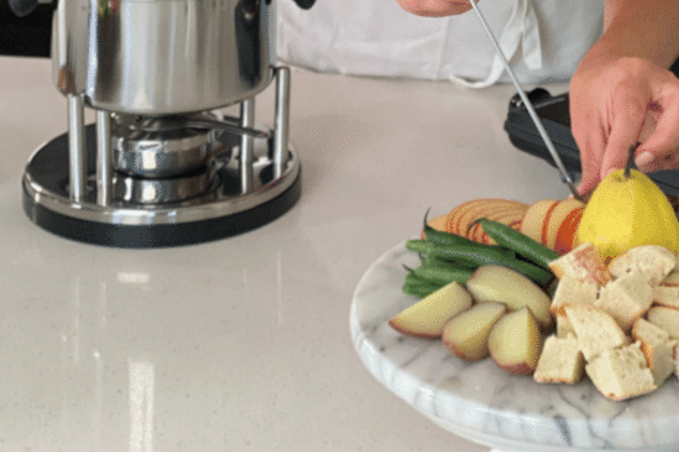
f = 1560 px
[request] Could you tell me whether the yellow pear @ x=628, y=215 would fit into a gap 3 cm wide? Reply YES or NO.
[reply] NO.
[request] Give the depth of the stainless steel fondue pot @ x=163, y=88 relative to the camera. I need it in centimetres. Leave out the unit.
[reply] 123.4
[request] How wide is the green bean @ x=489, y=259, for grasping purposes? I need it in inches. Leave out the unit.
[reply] 0.3
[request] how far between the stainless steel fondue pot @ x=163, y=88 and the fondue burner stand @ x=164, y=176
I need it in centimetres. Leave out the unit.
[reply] 10.0
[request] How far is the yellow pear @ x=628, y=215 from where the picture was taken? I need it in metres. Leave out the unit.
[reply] 1.010
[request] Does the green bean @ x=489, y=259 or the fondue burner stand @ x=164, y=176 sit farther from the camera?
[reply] fondue burner stand
